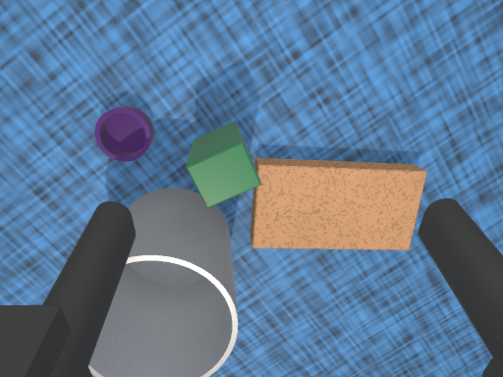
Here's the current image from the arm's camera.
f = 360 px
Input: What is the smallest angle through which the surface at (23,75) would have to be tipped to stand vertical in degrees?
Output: 90
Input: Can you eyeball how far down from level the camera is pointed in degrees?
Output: 70
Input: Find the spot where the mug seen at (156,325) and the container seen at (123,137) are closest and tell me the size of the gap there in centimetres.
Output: 2.7
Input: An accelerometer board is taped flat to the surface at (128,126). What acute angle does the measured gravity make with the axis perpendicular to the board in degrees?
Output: 0
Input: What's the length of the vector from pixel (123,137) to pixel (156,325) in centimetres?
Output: 12.5
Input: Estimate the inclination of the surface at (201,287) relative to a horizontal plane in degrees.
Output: 90
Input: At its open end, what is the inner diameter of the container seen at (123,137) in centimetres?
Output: 2.8
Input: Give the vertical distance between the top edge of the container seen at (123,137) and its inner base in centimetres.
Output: 1.3
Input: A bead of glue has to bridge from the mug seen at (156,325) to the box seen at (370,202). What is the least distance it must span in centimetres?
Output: 1.5
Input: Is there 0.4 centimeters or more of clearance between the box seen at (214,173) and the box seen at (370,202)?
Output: Yes
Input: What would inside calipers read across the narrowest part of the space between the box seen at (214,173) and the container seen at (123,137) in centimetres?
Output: 2.6
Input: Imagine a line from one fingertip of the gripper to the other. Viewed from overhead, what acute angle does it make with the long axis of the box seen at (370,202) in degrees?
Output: 4
